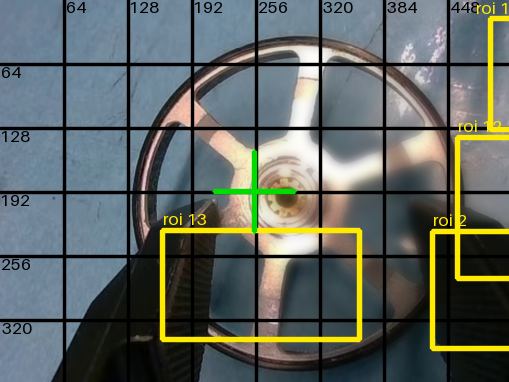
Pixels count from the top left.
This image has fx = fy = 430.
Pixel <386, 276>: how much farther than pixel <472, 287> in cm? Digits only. 3.6
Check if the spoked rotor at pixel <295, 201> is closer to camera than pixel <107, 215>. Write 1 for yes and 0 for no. 1
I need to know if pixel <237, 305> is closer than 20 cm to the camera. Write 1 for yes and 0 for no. 1
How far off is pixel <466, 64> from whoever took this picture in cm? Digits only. 13.5
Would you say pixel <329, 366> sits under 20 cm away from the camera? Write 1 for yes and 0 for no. 1
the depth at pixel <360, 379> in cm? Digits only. 11.3
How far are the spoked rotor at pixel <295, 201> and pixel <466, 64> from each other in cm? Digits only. 7.8
